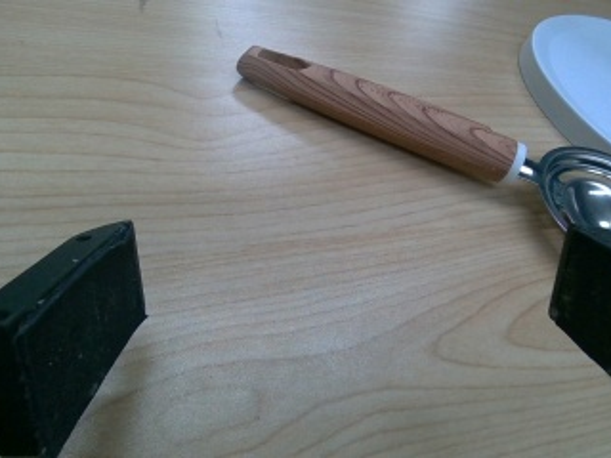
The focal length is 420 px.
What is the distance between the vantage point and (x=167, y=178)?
138 millimetres

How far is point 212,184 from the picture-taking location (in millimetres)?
141

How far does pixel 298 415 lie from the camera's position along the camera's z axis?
10.3 centimetres

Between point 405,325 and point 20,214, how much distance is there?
118mm

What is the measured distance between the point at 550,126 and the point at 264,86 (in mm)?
153

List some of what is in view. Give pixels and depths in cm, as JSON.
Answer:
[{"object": "wooden-handled strainer", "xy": [472, 151], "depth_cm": 16.0}, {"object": "table", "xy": [233, 287], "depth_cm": 12.0}]

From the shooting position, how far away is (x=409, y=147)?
16.9 centimetres

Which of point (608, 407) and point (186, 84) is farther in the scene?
point (186, 84)

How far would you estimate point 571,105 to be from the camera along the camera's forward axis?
21.1 cm

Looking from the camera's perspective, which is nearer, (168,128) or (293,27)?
(168,128)

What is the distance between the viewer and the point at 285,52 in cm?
20.1

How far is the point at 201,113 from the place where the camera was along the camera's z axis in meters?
0.161

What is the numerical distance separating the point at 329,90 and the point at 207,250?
0.083 m

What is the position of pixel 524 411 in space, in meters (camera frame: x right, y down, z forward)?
(0.062, 0.052, 0.118)

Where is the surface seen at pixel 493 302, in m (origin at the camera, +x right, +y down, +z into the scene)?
(0.063, 0.025, 0.139)

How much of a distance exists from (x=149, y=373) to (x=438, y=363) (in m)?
0.079

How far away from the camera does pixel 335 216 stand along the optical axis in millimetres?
145
